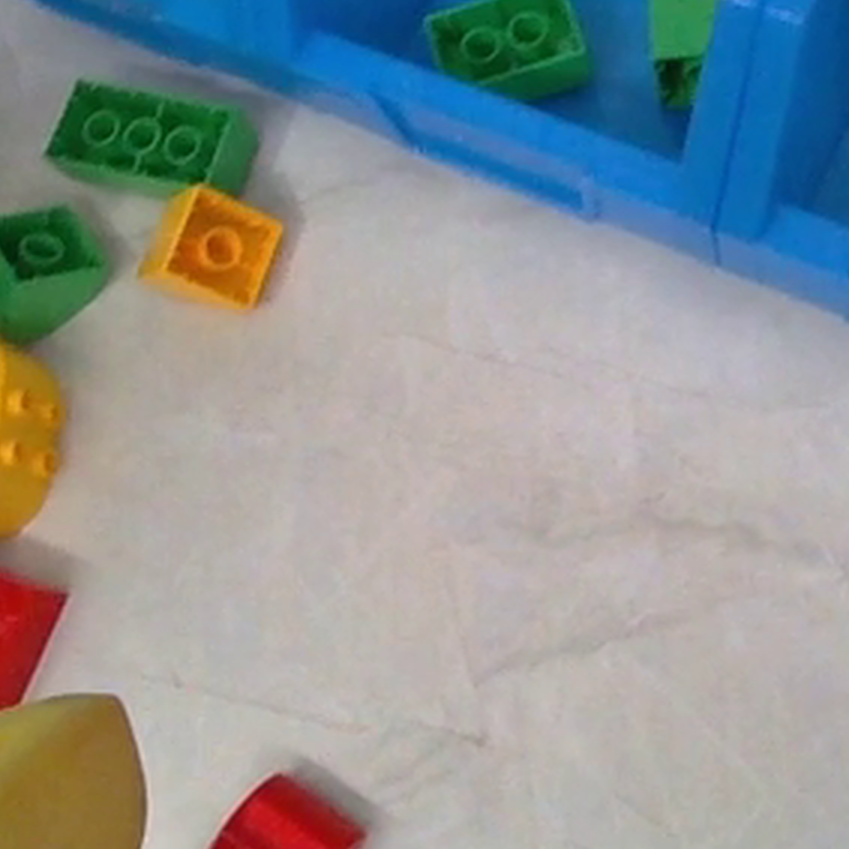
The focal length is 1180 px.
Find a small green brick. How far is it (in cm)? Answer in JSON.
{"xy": [121, 136], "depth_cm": 40.2}
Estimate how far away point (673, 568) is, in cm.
34.8
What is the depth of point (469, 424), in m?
0.37
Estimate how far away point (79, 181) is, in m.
0.42
